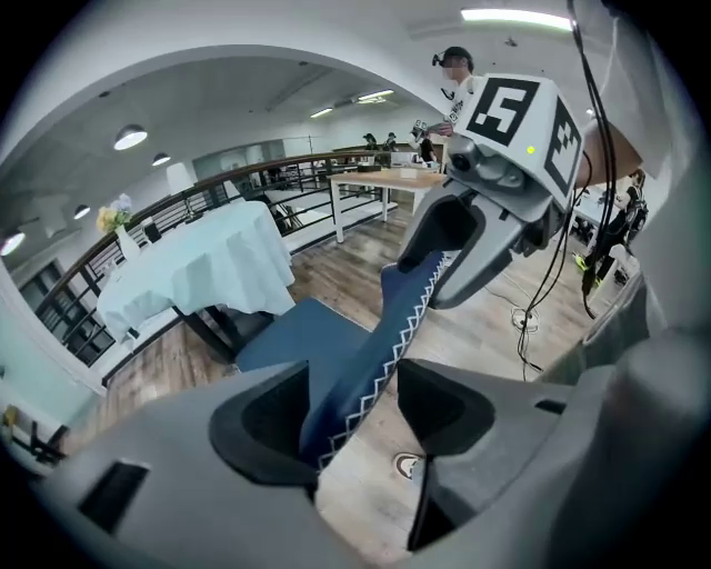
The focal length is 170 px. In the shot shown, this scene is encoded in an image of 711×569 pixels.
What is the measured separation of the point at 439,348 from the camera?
885 millimetres

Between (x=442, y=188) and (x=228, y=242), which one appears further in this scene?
(x=228, y=242)

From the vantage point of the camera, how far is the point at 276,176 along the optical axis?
17.466ft

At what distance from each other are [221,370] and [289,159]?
1.883 m

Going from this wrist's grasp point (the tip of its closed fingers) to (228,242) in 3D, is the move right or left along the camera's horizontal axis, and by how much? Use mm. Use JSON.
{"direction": "left", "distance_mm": 415}

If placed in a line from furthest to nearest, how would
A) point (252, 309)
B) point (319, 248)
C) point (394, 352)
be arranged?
point (319, 248), point (252, 309), point (394, 352)

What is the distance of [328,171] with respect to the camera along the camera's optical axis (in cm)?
175.7

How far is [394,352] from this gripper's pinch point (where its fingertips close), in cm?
2.4

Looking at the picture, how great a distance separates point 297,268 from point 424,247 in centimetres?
156.4

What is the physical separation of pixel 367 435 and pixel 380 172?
200.6 cm

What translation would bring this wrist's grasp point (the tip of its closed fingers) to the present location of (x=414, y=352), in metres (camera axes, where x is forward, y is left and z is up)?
(0.777, -0.343, -0.352)

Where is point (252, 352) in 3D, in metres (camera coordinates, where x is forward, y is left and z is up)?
(0.508, 0.352, -0.247)

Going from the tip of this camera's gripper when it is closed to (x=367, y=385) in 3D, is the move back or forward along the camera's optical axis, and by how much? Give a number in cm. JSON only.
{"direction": "back", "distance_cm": 2.9}

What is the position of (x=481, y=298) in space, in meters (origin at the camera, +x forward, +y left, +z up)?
(1.136, -1.014, -0.128)

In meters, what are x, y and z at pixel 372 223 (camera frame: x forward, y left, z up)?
(2.380, -0.281, 0.862)

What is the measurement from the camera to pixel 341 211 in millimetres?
2327

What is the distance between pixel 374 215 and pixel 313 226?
988 millimetres

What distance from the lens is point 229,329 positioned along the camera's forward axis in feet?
3.473

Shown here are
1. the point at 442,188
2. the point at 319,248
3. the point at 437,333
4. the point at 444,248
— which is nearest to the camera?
the point at 442,188

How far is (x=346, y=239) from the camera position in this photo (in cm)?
201.7

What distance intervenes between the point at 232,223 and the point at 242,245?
0.447ft

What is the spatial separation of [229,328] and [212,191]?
1.118m

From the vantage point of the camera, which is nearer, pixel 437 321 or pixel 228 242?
pixel 228 242

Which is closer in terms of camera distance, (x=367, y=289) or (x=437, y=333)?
(x=437, y=333)

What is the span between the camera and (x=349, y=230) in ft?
7.276

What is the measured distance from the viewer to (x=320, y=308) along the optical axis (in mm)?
647

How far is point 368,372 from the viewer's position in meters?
0.085
